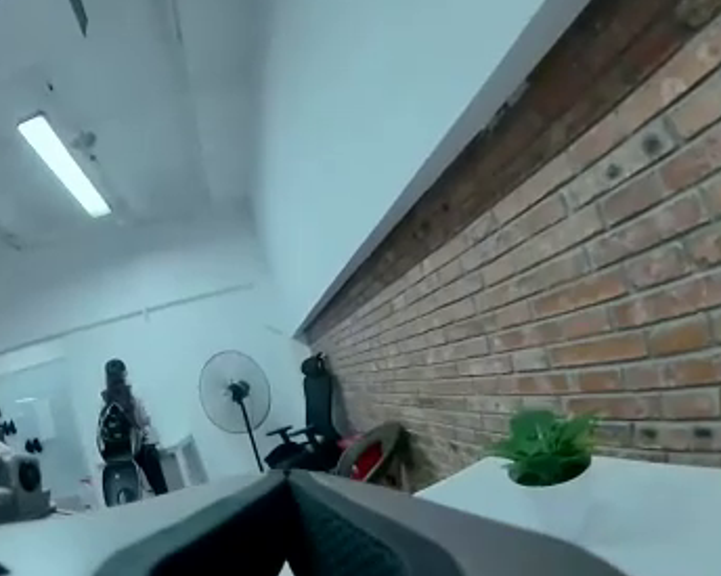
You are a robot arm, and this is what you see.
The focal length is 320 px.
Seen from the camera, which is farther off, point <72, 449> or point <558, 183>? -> point <72, 449>
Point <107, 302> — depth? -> 2.73 m
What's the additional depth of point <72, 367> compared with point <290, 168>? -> 0.64 m
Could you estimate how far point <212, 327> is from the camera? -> 3.04 m
